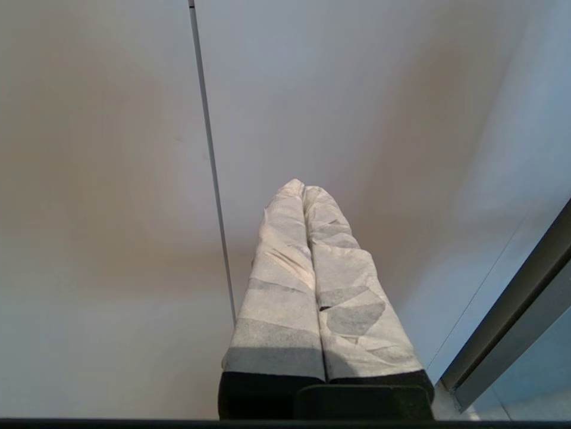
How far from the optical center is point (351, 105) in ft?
1.254

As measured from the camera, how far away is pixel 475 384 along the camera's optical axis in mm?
958

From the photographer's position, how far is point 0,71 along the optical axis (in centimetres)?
28.5

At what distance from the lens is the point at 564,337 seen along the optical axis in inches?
30.16

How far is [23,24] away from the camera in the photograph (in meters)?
0.270

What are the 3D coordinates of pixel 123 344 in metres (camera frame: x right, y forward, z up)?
(-0.251, 0.582, -0.201)

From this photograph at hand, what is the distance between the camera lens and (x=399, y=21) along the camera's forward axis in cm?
33.8

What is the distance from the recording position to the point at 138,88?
32.0 centimetres

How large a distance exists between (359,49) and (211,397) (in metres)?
0.733

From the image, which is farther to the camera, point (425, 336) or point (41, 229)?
point (425, 336)

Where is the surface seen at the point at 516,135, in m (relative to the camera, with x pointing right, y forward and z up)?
(0.268, 0.465, 0.092)

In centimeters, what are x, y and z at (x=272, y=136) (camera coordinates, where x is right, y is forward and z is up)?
(-1.5, 38.5, 7.6)

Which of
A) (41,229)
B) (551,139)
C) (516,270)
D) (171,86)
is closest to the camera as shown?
(171,86)

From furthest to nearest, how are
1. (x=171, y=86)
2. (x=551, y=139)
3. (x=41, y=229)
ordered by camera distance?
(x=551, y=139)
(x=41, y=229)
(x=171, y=86)

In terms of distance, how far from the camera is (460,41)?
364mm

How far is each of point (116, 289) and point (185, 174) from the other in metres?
0.203

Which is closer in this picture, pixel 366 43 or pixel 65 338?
pixel 366 43

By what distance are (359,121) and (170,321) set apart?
0.390m

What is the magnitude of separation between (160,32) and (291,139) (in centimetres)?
15.5

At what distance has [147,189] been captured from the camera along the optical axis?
0.392 meters

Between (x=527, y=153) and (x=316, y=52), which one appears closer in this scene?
(x=316, y=52)

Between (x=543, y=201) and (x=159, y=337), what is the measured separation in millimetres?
604

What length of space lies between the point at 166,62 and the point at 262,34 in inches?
3.20
